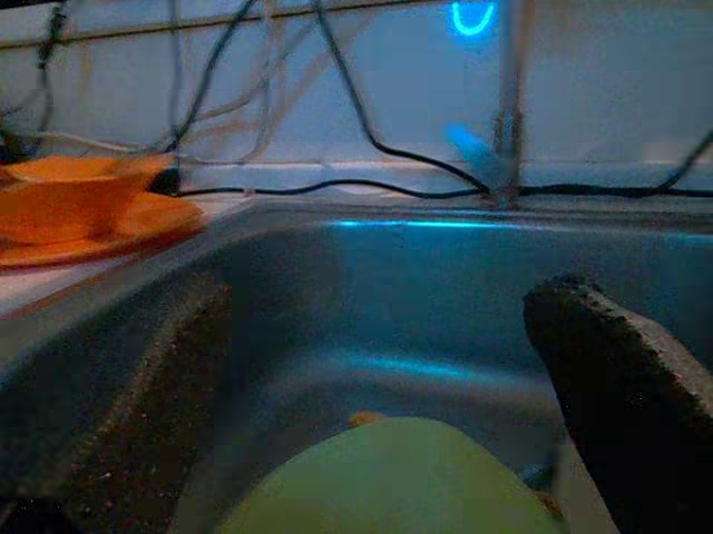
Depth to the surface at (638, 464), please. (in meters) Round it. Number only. 0.07
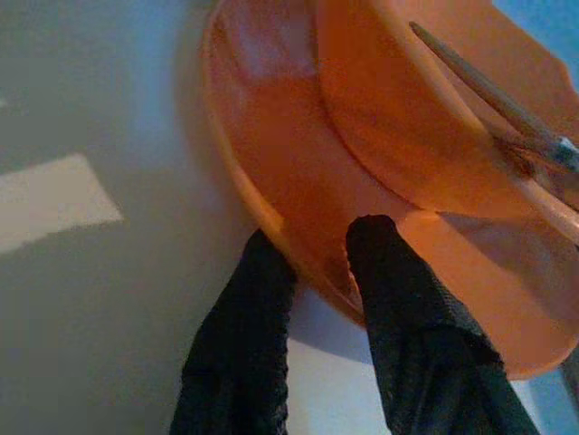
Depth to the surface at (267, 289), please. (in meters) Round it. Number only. 0.07
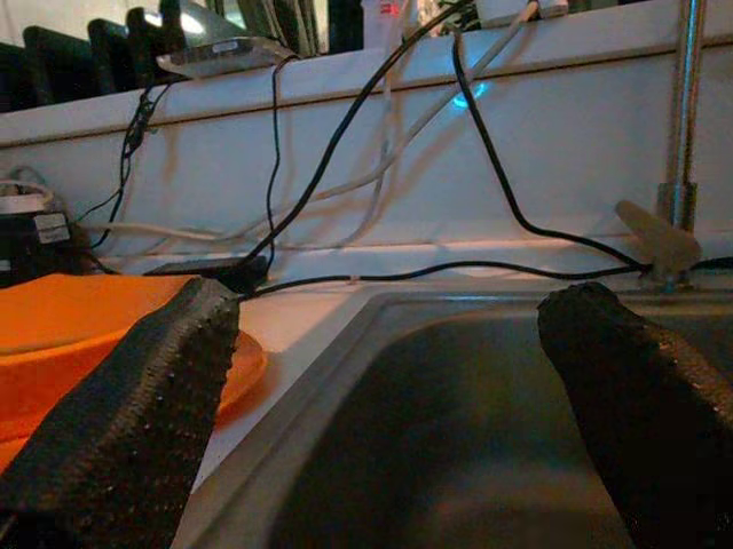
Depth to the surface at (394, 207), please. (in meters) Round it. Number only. 0.49
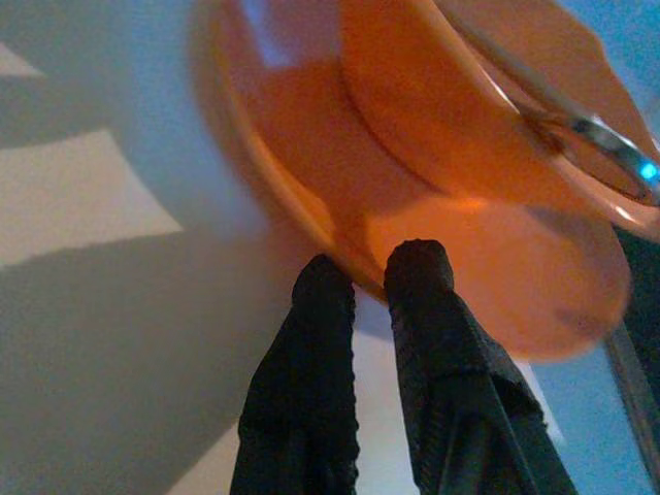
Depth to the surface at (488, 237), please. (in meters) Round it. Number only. 0.16
